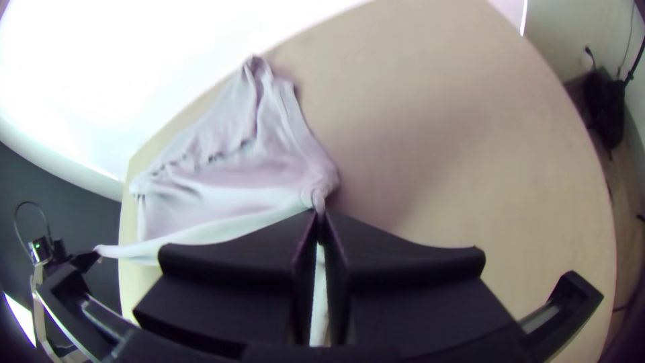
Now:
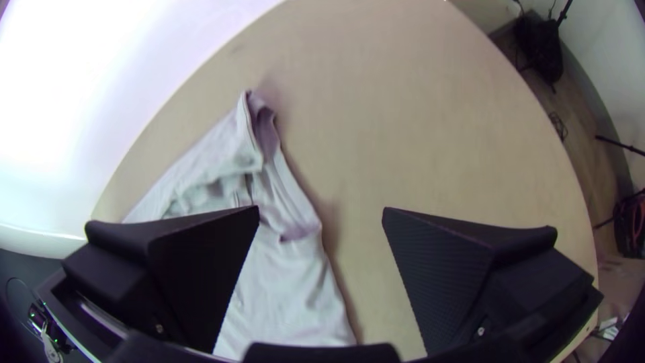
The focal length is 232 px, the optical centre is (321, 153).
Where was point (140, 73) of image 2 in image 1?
[206, 43]
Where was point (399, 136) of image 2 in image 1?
[438, 152]
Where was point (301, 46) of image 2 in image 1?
[362, 46]
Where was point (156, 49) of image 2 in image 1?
[226, 24]
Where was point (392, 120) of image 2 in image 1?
[435, 134]
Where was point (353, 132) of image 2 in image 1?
[393, 138]
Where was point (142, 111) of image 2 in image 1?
[202, 80]
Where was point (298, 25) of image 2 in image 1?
[364, 27]
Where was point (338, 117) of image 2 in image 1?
[381, 120]
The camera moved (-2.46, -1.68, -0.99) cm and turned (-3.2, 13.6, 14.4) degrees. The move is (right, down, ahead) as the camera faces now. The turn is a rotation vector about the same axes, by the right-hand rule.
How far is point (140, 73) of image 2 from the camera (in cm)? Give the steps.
Same point in image 1: (206, 43)
Lens distortion: too large to triangulate
Depth ≈ 33.4 cm
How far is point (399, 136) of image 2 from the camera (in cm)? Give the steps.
Same point in image 1: (438, 152)
Lens distortion: too large to triangulate
Depth ≈ 23.4 cm
